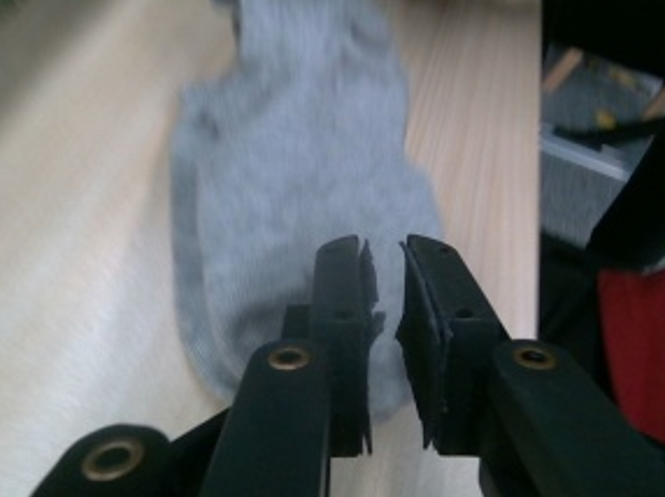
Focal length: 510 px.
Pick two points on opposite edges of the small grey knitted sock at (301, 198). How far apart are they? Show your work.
Physical size ≈ 7.7 cm
Edges: (173, 198), (431, 198)
Size in the image = 431 - 173 = 258 px
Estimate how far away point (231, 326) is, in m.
0.111
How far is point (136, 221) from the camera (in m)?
0.144
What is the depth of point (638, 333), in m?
0.229
